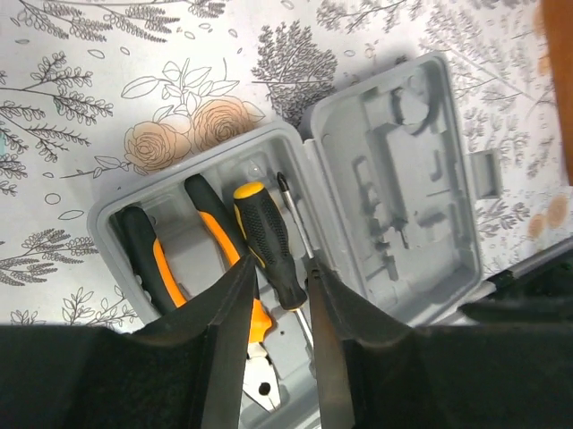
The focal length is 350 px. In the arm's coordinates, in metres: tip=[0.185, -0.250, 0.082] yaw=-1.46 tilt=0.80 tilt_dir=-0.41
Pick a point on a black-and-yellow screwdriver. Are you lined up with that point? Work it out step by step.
Black-and-yellow screwdriver: pixel (260, 218)
Spot straight below the gripper: (238, 235)
Offset right in the picture ≈ 0.010 m
Offset up in the picture ≈ 0.010 m
Picture right, in the arm's axes = (cos(yaw), sin(yaw)) = (cos(-1.46), sin(-1.46)) = (0.111, -0.994)
Picture up, in the arm's axes = (-sin(yaw), cos(yaw)) = (0.994, 0.111)
Move = offset right × picture right + offset up × picture up = 0.010 × (0.111, -0.994) + 0.010 × (0.994, 0.111) = (0.011, -0.009) m
Target = tip + move = (0.185, -0.250) + (0.011, -0.009) = (0.196, -0.259) m
Length of the move = √(0.011² + (-0.009)²) = 0.014 m
Lined up (within 0.02 m)? 0.014 < 0.02, so yes
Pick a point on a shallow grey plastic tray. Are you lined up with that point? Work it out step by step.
Shallow grey plastic tray: pixel (385, 191)
Spot straight below the gripper: (238, 235)
Offset right in the picture ≈ 0.115 m
Offset up in the picture ≈ 0.017 m
Picture right, in the arm's axes = (cos(yaw), sin(yaw)) = (cos(-1.46), sin(-1.46)) = (0.111, -0.994)
Picture up, in the arm's axes = (-sin(yaw), cos(yaw)) = (0.994, 0.111)
Move = offset right × picture right + offset up × picture up = 0.115 × (0.111, -0.994) + 0.017 × (0.994, 0.111) = (0.030, -0.112) m
Target = tip + move = (0.185, -0.250) + (0.030, -0.112) = (0.215, -0.362) m
Length of the move = √(0.030² + (-0.112)²) = 0.116 m
Lined up (within 0.02 m)? 0.116 ≥ 0.02, so no
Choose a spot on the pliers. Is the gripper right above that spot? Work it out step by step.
Pliers: pixel (144, 249)
Spot straight below the gripper: (238, 235)
Offset right in the picture ≈ -0.050 m
Offset up in the picture ≈ -0.003 m
Picture right, in the arm's axes = (cos(yaw), sin(yaw)) = (cos(-1.46), sin(-1.46)) = (0.111, -0.994)
Picture up, in the arm's axes = (-sin(yaw), cos(yaw)) = (0.994, 0.111)
Move = offset right × picture right + offset up × picture up = -0.050 × (0.111, -0.994) + (-0.003) × (0.994, 0.111) = (-0.009, 0.049) m
Target = tip + move = (0.185, -0.250) + (-0.009, 0.049) = (0.176, -0.201) m
Length of the move = √((-0.009)² + 0.049²) = 0.050 m
Lined up (within 0.02 m)? 0.050 ≥ 0.02, so no
